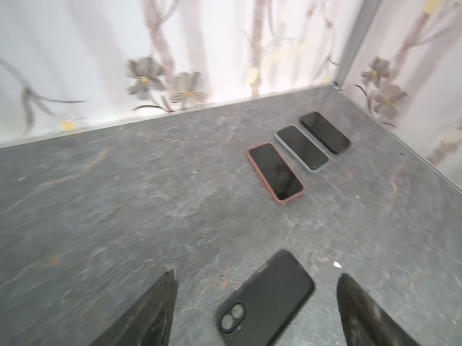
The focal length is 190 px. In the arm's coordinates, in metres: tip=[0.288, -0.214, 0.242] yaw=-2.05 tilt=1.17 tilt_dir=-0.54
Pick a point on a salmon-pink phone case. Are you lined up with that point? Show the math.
Salmon-pink phone case: pixel (282, 202)
Going straight down, the gripper lands at: (229, 324)
Offset right in the image ≈ 0.092 m
Offset up in the image ≈ 0.189 m
Image right, in the arm's axes = (cos(yaw), sin(yaw)) = (cos(-2.05), sin(-2.05)) = (-0.461, -0.887)
Image up, in the arm's axes = (-sin(yaw), cos(yaw)) = (0.887, -0.461)
Move = offset right · image right + offset up · image up = 0.092 · (-0.461, -0.887) + 0.189 · (0.887, -0.461) = (0.125, -0.169) m
Target = tip + move = (0.288, -0.214) + (0.125, -0.169) = (0.413, -0.383) m
Distance to move = √(0.125² + (-0.169)²) = 0.210 m
Lined up (within 0.02 m)? 0.210 ≥ 0.02, so no
